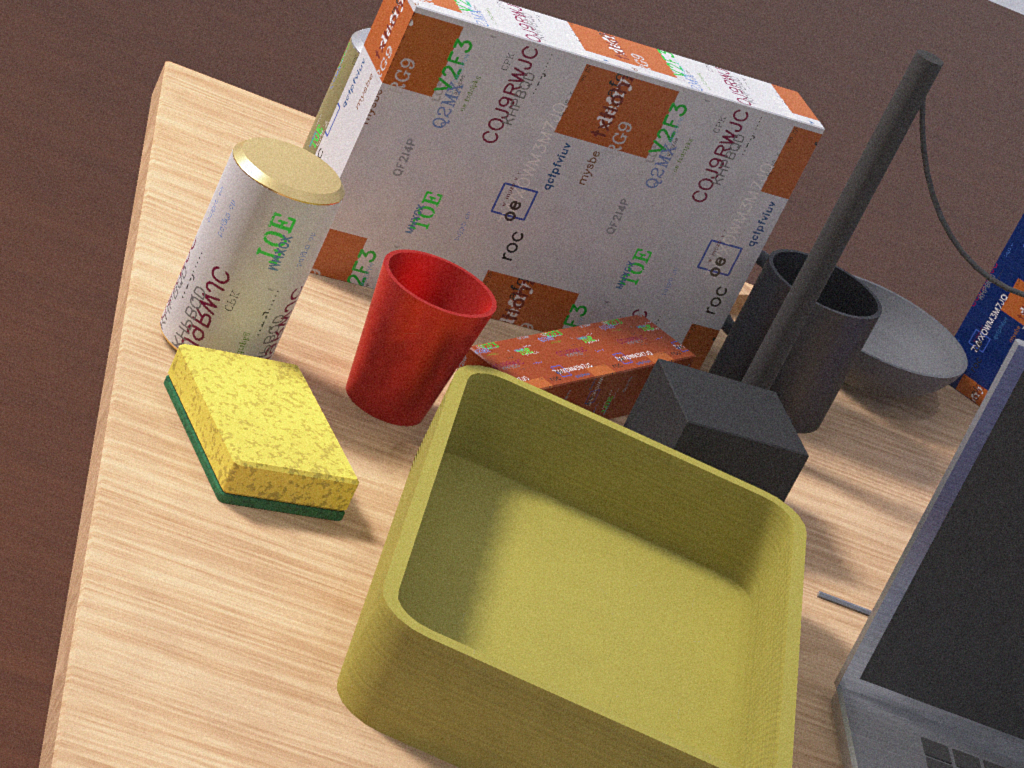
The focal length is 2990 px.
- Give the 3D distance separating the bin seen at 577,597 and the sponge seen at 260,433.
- 0.19 meters
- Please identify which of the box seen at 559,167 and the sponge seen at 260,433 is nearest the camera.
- The sponge
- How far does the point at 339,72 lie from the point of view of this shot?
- 1.86 meters
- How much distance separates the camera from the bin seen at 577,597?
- 1.61 meters
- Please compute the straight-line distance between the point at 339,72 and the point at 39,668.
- 1.15 meters
